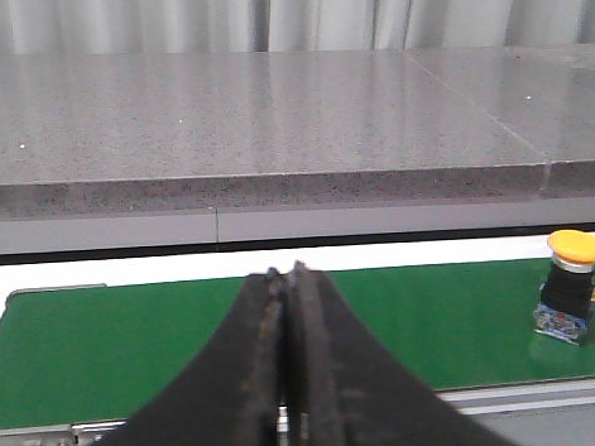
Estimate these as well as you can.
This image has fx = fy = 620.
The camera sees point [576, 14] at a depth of 129.3 cm.
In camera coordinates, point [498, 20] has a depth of 128.4 cm.
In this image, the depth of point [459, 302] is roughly 50.3 cm.
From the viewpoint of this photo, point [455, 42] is 130.6 cm away.
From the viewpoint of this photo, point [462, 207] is 71.7 cm away.
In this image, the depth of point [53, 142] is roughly 74.3 cm.
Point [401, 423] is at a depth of 6.9 cm.
